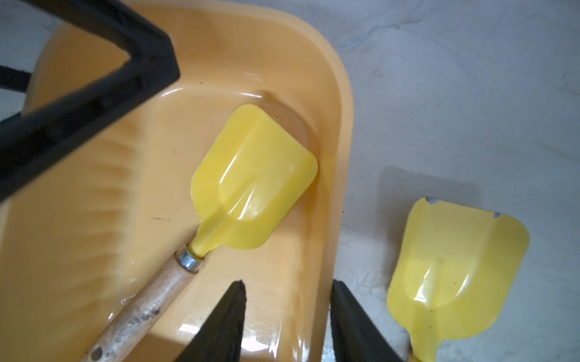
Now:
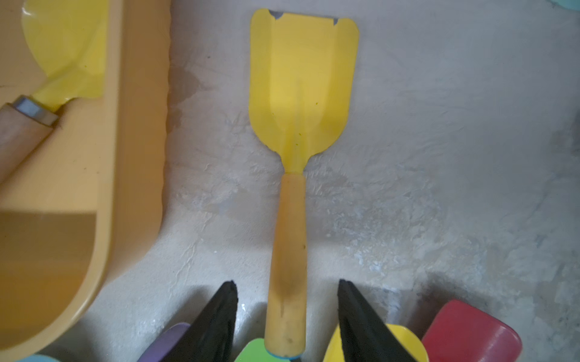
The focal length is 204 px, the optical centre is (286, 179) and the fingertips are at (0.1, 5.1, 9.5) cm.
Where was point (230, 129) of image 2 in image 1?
[356, 288]
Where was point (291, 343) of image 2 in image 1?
out of view
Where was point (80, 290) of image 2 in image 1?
out of view
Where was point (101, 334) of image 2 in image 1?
out of view
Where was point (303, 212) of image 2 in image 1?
out of view
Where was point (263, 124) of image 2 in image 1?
[394, 294]
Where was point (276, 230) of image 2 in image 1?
out of view
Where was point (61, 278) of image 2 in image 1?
out of view
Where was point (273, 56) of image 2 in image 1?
[418, 234]
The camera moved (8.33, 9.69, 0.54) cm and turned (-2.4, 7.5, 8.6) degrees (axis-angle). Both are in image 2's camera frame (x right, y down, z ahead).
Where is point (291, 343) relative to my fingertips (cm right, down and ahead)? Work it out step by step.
Match in image 1: out of view, so can't triangulate
Depth by eye ≈ 11.6 cm
Right of the camera ≈ 0.3 cm
Down from the camera ≈ 8.8 cm
Offset = (right, down, depth) - fingertips = (0.3, 8.8, 11.6) - (0.1, 5.1, 9.5) = (0.2, 3.7, 2.1) cm
Between the fingers? no
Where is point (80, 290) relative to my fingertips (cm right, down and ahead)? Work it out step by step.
Match in image 1: out of view, so can't triangulate
Depth by eye ≈ 8.5 cm
Right of the camera ≈ -8.6 cm
Down from the camera ≈ 4.4 cm
Offset = (right, down, depth) - fingertips = (-8.6, 4.4, 8.5) - (0.1, 5.1, 9.5) = (-8.7, -0.7, -1.0) cm
Between the fingers? no
